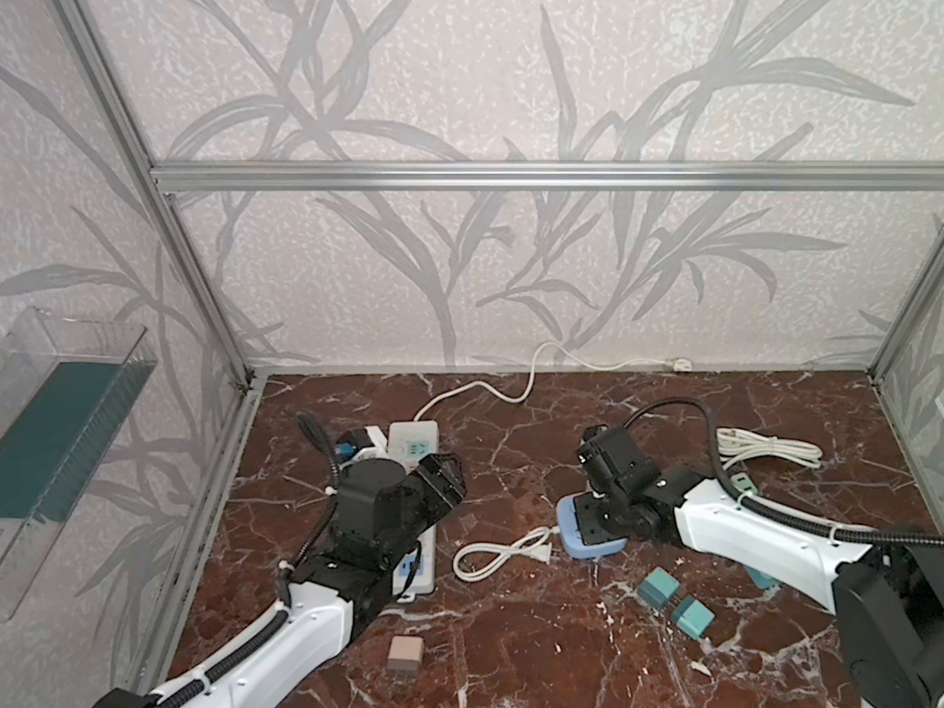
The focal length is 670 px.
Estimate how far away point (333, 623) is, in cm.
59.3
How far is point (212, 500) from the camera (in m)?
1.106
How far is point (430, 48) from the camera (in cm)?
86.0
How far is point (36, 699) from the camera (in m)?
0.781
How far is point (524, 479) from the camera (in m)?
1.095
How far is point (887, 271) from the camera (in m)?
1.133
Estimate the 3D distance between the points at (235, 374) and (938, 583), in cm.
116.1
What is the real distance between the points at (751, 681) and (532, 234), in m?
0.733
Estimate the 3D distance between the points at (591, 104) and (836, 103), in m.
0.334
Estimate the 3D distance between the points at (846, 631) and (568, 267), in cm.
77.4
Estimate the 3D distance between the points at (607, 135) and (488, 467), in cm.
53.7
